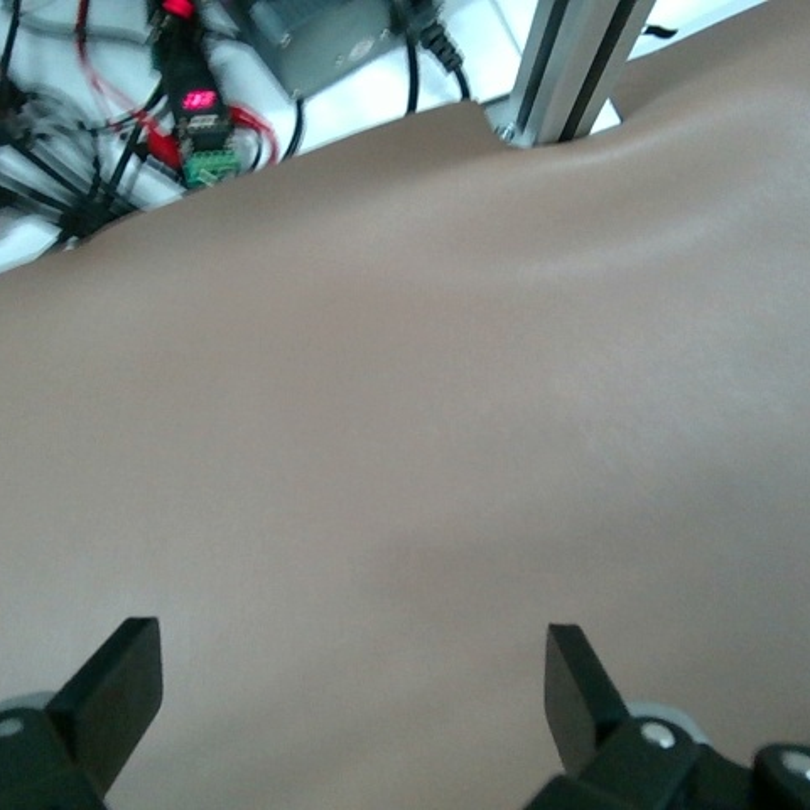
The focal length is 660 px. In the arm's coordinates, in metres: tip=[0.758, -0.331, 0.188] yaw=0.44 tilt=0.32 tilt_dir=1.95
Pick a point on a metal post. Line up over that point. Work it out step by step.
Metal post: at (566, 70)
Going straight down, the gripper lands at: (371, 609)
Gap right in the image ≈ 0.104 m
Gap up in the image ≈ 0.266 m
Image right, in the arm's axes = (cos(yaw), sin(yaw)) = (cos(0.44), sin(0.44)) = (0.905, 0.426)
Image up, in the arm's axes = (-sin(yaw), cos(yaw)) = (-0.426, 0.905)
Move = gap right × image right + gap up × image up = 0.104 × (0.905, 0.426) + 0.266 × (-0.426, 0.905) = (-0.019, 0.285) m
Target = tip + move = (0.758, -0.331) + (-0.019, 0.285) = (0.739, -0.046) m
Length of the move = √((-0.019)² + 0.285²) = 0.286 m
Lined up before moving (within 0.02 m)? 0.286 ≥ 0.02, so no
